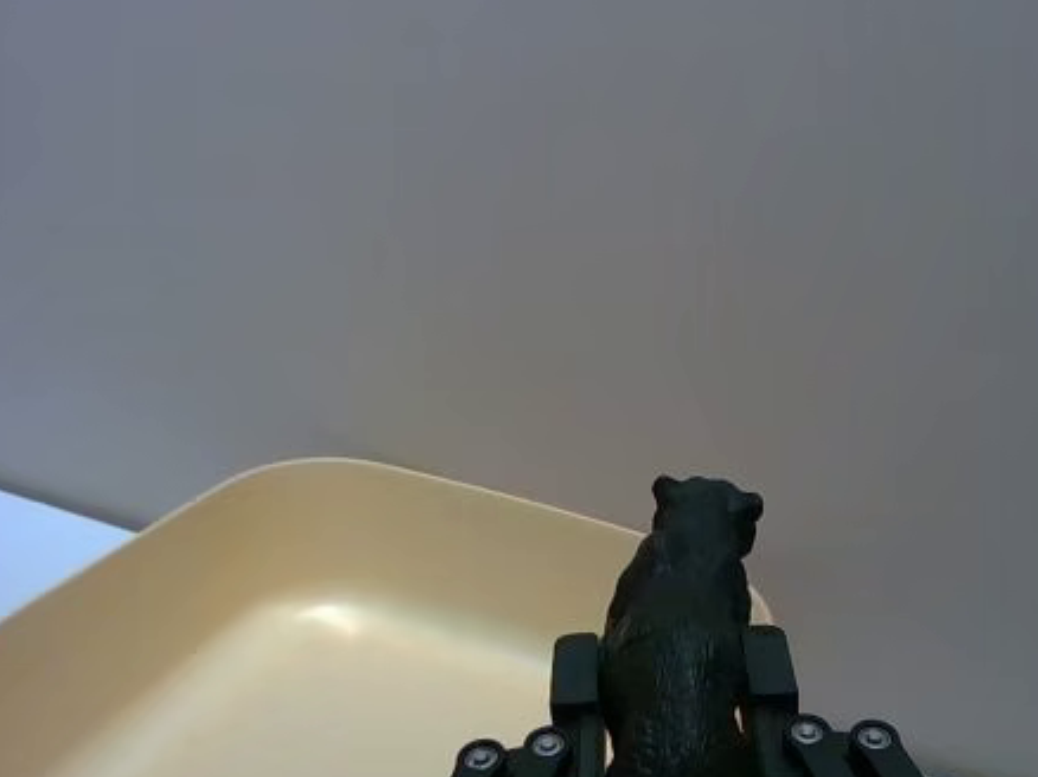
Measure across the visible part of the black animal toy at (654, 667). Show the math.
Real span ≈ 2.5 cm
Opposite edges: (600, 667), (745, 669)
Apparent span = sqrt((745 - 600)^2 + (669 - 667)^2) = 145 px
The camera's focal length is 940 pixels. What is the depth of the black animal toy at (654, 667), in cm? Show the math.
Depth = focal length * real span / apparent span = 940 * 2.5 / 145 = 16.2 cm
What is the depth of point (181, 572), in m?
0.383
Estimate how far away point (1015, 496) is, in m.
0.352
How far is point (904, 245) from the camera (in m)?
0.320
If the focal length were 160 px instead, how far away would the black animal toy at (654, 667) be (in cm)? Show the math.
Depth = focal length * real span / apparent span = 160 * 2.5 / 145 = 2.8 cm
